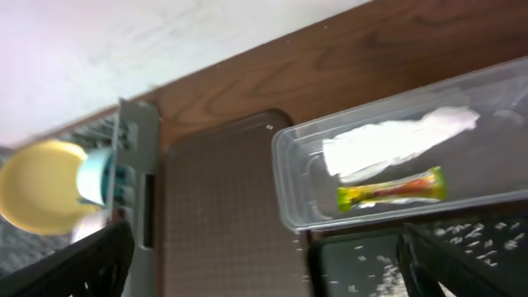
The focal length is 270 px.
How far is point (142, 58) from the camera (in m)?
0.553
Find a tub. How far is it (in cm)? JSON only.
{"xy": [284, 181], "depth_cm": 35.3}
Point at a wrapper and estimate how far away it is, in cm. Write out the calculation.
Pixel: (392, 189)
Endpoints: (338, 199), (443, 182)
Size in the image = √((443 − 338)² + (199 − 182)²) = 106 px
True size ≈ 13.4 cm
Distance = focal length × true size / size in the image = 270 × 13.4 / 106 = 34.1 cm
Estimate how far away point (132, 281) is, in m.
0.459
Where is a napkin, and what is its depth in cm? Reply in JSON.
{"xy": [396, 142], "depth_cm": 35.9}
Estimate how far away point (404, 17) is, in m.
0.436
